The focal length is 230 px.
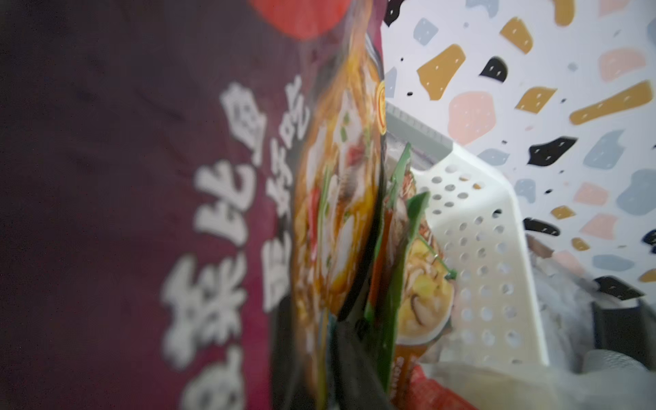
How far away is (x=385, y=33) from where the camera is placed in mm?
254

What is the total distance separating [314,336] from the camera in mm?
68

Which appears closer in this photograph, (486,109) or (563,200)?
(486,109)

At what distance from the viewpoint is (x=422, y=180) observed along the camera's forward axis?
0.209 metres

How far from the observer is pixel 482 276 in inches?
7.04

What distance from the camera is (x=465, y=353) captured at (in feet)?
0.536

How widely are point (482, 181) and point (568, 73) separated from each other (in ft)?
0.440

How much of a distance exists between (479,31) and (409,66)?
6.8 centimetres

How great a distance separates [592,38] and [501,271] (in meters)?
0.202

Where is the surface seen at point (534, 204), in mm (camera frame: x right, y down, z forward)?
(285, 1, 309)

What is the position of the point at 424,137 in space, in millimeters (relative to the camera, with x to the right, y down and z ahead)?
(79, -49, 179)

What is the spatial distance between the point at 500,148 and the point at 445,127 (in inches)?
2.70

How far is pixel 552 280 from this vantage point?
0.966ft

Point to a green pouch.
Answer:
(387, 301)

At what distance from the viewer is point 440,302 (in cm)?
17.5

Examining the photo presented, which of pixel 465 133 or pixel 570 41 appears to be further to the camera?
pixel 465 133

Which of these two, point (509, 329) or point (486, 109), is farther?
point (486, 109)

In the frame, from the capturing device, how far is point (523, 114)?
248 millimetres
